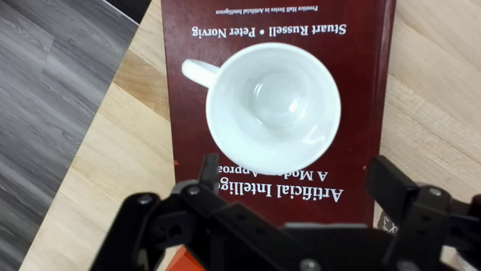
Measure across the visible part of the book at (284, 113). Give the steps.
Physical size ≈ 19.4 cm
Edges: (170, 113), (382, 113)
Size in the image = 382 - 170 = 212 px
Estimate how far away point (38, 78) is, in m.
1.322
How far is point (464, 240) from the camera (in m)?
0.113
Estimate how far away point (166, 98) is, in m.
0.305
